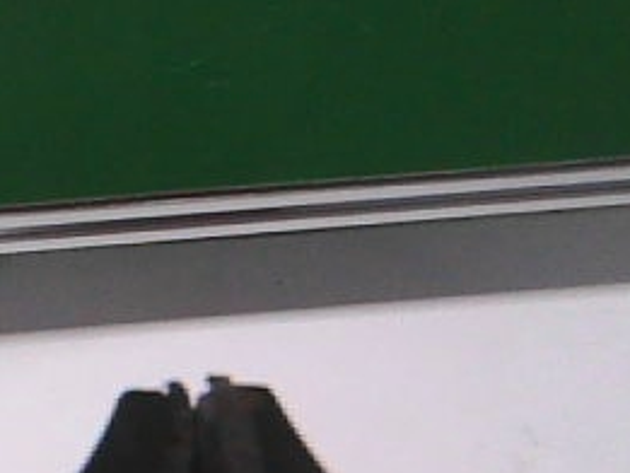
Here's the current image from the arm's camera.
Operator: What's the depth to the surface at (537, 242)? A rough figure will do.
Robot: Estimated at 0.39 meters.
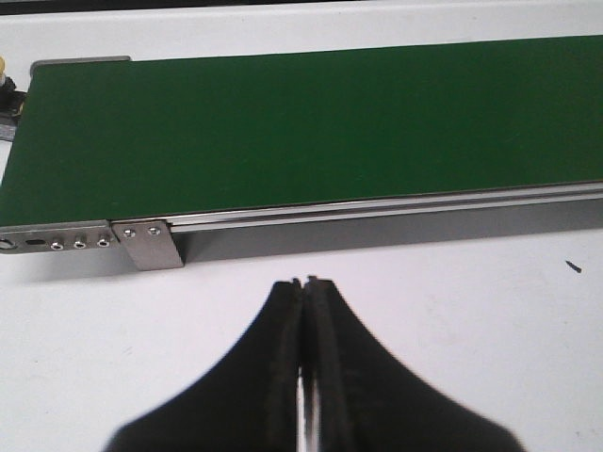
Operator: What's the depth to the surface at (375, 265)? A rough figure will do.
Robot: Estimated at 0.36 meters.
